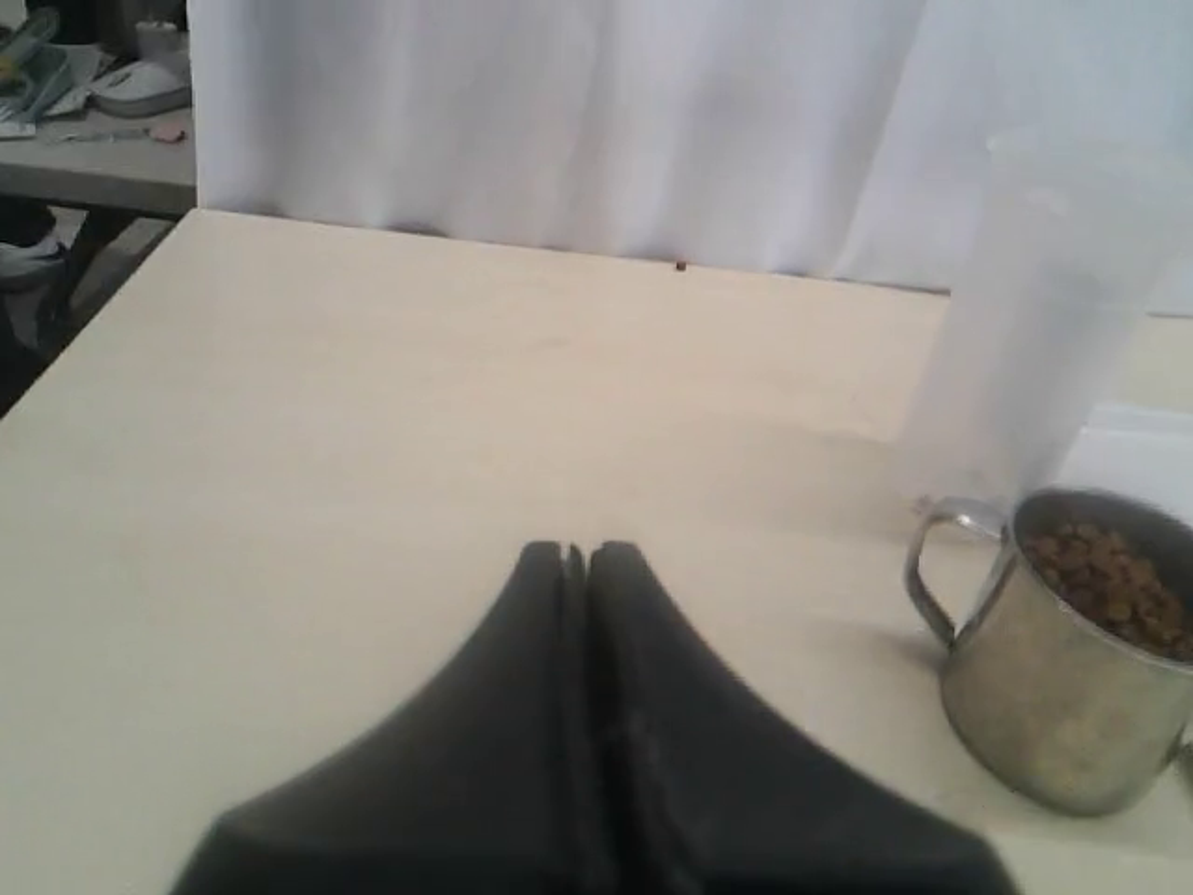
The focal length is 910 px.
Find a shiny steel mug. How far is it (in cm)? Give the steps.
Pixel: (1074, 716)
Endpoints: (1048, 489), (1048, 804)
Span in the image = 804 - 489 = 315 px
Real span ≈ 10.9 cm
Distance = focal length * real span / span in the image = 910 * 10.9 / 315 = 31.5 cm
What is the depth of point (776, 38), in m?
0.551
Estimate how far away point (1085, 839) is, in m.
0.312
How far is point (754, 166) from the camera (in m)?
0.596
